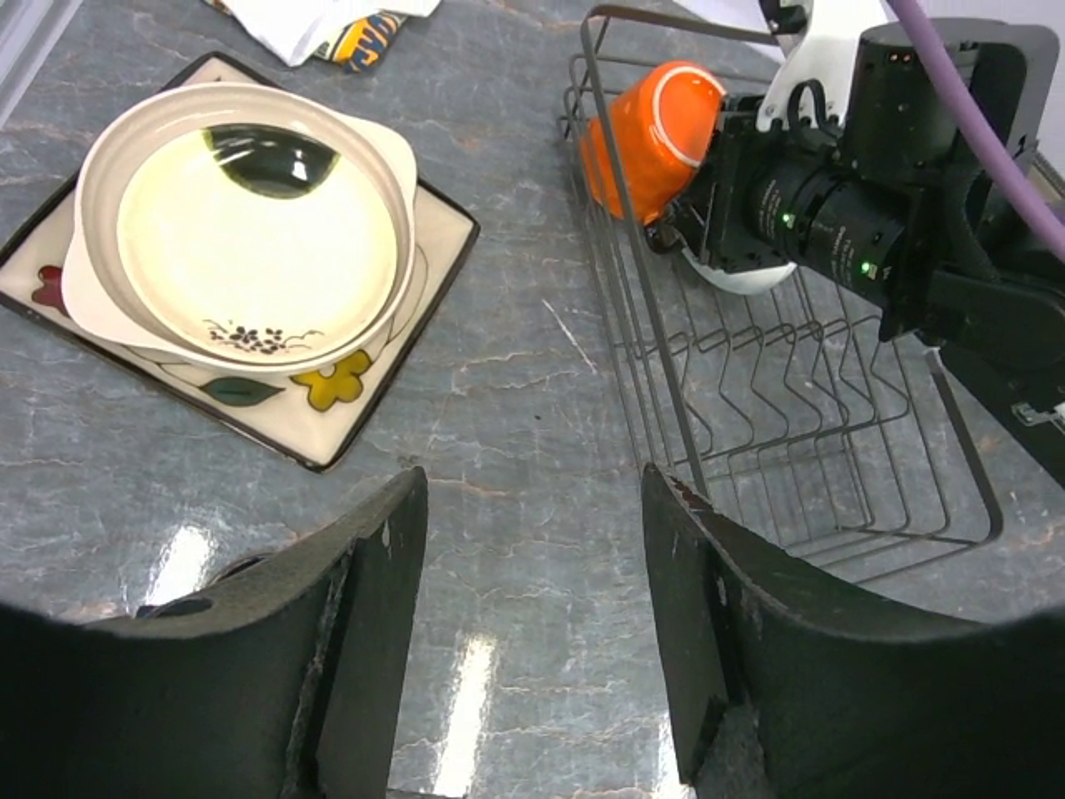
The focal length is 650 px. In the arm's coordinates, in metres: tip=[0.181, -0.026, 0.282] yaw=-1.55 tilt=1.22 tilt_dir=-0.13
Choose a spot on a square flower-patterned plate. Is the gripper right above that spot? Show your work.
Square flower-patterned plate: pixel (308, 416)
Going straight down, the gripper lands at: (367, 561)
Error right in the image ~ -0.043 m
Error up in the image ~ 0.082 m
Image right, in the arm's axes = (cos(yaw), sin(yaw)) = (cos(-1.55), sin(-1.55)) = (0.021, -1.000)
Image up, in the arm's axes = (-sin(yaw), cos(yaw)) = (1.000, 0.021)
Move = error right * image right + error up * image up = -0.043 * (0.021, -1.000) + 0.082 * (1.000, 0.021) = (0.081, 0.045) m
Target = tip + move = (0.181, -0.026) + (0.081, 0.045) = (0.262, 0.019) m
Length of the move = sqrt(0.081**2 + 0.045**2) = 0.093 m
Lined up (within 0.02 m)? 0.093 >= 0.02, so no
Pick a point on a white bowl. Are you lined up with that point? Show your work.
White bowl: pixel (135, 298)
Going straight down, the gripper lands at: (367, 561)
Error right in the image ~ -0.139 m
Error up in the image ~ 0.131 m
Image right, in the arm's axes = (cos(yaw), sin(yaw)) = (cos(-1.55), sin(-1.55)) = (0.021, -1.000)
Image up, in the arm's axes = (-sin(yaw), cos(yaw)) = (1.000, 0.021)
Move = error right * image right + error up * image up = -0.139 * (0.021, -1.000) + 0.131 * (1.000, 0.021) = (0.128, 0.142) m
Target = tip + move = (0.181, -0.026) + (0.128, 0.142) = (0.309, 0.116) m
Length of the move = sqrt(0.128**2 + 0.142**2) = 0.191 m
Lined up (within 0.02 m)? 0.191 >= 0.02, so no
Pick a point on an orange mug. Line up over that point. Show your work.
Orange mug: pixel (663, 120)
Going straight down, the gripper lands at: (367, 561)
Error right in the image ~ 0.154 m
Error up in the image ~ 0.282 m
Image right, in the arm's axes = (cos(yaw), sin(yaw)) = (cos(-1.55), sin(-1.55)) = (0.021, -1.000)
Image up, in the arm's axes = (-sin(yaw), cos(yaw)) = (1.000, 0.021)
Move = error right * image right + error up * image up = 0.154 * (0.021, -1.000) + 0.282 * (1.000, 0.021) = (0.285, -0.148) m
Target = tip + move = (0.181, -0.026) + (0.285, -0.148) = (0.466, -0.174) m
Length of the move = sqrt(0.285**2 + (-0.148)**2) = 0.321 m
Lined up before moving (within 0.02 m)? 0.321 >= 0.02, so no
